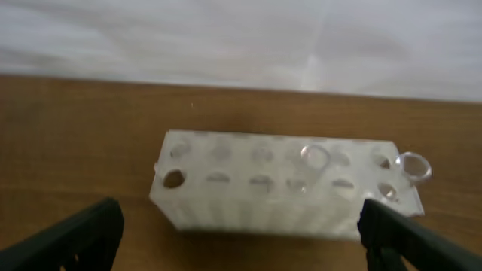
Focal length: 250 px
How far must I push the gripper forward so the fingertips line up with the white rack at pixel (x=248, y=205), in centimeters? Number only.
6.1
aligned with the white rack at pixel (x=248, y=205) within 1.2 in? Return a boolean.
false
